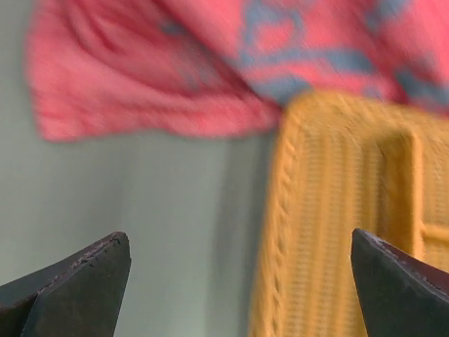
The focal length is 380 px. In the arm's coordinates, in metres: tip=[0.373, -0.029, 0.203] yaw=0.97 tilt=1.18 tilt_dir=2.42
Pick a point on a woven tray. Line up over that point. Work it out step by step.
Woven tray: pixel (444, 189)
Where the gripper would land: (178, 274)
Gap right in the image ≈ 0.275 m
Gap up in the image ≈ 0.093 m
Image right, in the arm's axes = (cos(yaw), sin(yaw)) = (cos(0.97), sin(0.97)) = (0.565, 0.825)
Image up, in the arm's axes = (-sin(yaw), cos(yaw)) = (-0.825, 0.565)
Move = gap right × image right + gap up × image up = 0.275 × (0.565, 0.825) + 0.093 × (-0.825, 0.565) = (0.079, 0.279) m
Goal = tip + move = (0.373, -0.029) + (0.079, 0.279) = (0.452, 0.250) m
Distance to move = √(0.079² + 0.279²) = 0.290 m
Lined up before the move (within 0.02 m)? 0.290 ≥ 0.02, so no
